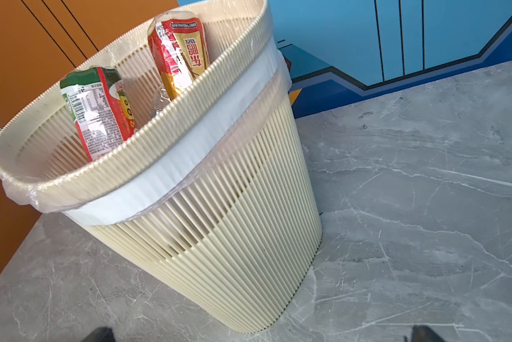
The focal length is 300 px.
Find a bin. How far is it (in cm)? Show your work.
Position in the image: (198, 200)
Opposite edges: (121, 255), (268, 4)
Size in the image = √((268 − 121)² + (255 − 4)²) = 291 px
True size ≈ 21.8 cm
Distance = focal length × true size ÷ size in the image = 300 × 21.8 ÷ 291 = 22.5 cm
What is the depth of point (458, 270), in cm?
33.9
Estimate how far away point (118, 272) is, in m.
0.542
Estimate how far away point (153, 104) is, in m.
0.401
